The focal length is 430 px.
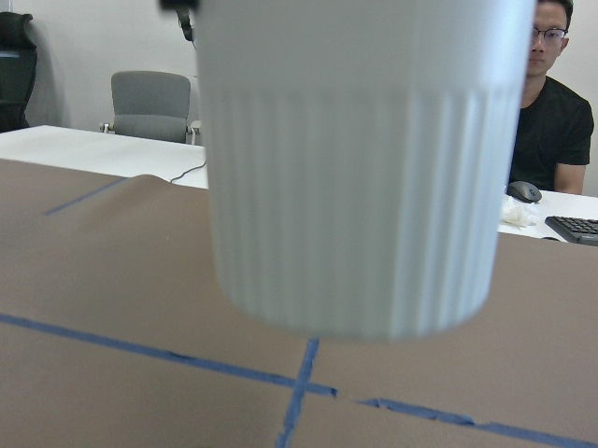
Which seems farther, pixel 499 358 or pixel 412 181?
pixel 499 358

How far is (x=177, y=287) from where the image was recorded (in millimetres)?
441

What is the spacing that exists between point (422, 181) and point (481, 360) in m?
0.27

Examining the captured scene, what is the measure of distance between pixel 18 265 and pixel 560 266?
646 mm

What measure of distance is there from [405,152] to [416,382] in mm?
246

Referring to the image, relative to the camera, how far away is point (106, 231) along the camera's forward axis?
21.77 inches

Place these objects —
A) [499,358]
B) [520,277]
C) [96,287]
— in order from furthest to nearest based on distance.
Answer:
[520,277]
[96,287]
[499,358]

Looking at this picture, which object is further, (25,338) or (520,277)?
(520,277)

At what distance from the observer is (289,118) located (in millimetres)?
154

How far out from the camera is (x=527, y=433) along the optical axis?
30.1 cm

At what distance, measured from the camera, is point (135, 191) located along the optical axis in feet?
2.27

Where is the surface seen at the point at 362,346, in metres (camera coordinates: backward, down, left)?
(-0.377, 0.108, -0.054)

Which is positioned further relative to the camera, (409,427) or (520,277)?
(520,277)

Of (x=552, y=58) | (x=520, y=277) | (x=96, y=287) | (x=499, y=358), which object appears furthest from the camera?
(x=552, y=58)

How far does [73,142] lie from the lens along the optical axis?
1.36m

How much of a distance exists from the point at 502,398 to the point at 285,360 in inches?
6.68

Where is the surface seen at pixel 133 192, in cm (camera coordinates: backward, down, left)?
(-68.8, -4.8, 26.6)

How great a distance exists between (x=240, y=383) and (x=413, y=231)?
0.702 feet

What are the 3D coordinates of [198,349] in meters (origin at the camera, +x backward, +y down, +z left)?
(-0.355, 0.104, 0.084)

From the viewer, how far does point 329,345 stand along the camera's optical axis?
0.37 metres

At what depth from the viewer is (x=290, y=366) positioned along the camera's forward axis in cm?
34.5

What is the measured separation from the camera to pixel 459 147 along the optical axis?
0.16 meters

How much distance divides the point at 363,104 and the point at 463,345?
1.024 feet
